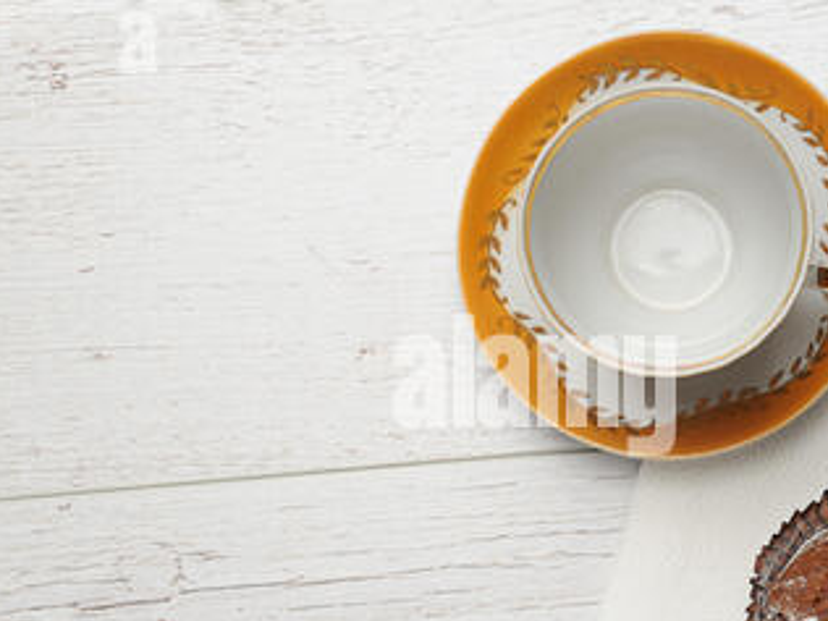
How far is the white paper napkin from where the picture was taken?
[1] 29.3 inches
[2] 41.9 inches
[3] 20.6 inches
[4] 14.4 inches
[3]
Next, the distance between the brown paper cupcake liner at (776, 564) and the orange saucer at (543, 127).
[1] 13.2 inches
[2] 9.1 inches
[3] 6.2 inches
[3]
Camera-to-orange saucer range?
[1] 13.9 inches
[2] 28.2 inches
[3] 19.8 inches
[3]
